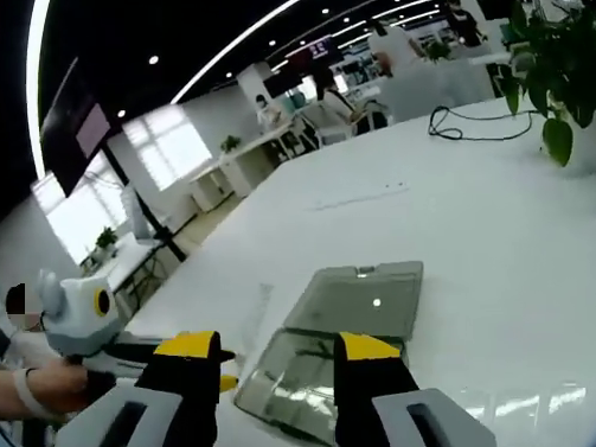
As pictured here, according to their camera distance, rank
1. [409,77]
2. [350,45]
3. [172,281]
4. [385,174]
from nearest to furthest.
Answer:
1. [385,174]
2. [172,281]
3. [409,77]
4. [350,45]

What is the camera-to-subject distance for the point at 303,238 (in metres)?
0.555

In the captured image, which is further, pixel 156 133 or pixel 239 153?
pixel 156 133

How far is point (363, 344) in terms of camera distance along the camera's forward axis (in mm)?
96

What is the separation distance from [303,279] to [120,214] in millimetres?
4735

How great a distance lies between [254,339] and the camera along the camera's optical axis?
35.9 cm

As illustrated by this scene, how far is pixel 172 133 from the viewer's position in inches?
185.64

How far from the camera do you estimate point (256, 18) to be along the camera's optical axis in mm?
3276

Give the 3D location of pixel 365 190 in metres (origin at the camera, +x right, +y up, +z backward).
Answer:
(0.168, 0.082, -0.605)

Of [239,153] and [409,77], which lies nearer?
[409,77]

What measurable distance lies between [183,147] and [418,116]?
5102 millimetres

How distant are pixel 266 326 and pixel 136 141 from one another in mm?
5281

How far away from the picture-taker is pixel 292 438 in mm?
195

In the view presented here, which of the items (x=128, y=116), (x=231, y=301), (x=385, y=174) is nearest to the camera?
(x=231, y=301)

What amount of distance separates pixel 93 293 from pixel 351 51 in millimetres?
6263

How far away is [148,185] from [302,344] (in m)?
5.003

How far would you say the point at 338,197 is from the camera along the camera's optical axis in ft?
2.120

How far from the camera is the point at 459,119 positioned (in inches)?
26.76

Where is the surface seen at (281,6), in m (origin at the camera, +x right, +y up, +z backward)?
(-0.179, 3.613, -3.016)

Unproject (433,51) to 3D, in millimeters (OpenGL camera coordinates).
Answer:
(1577, 1918, -2037)

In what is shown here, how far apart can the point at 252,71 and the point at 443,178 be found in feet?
18.697

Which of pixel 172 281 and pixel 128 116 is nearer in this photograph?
pixel 172 281

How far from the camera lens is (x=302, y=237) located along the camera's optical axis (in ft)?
1.840
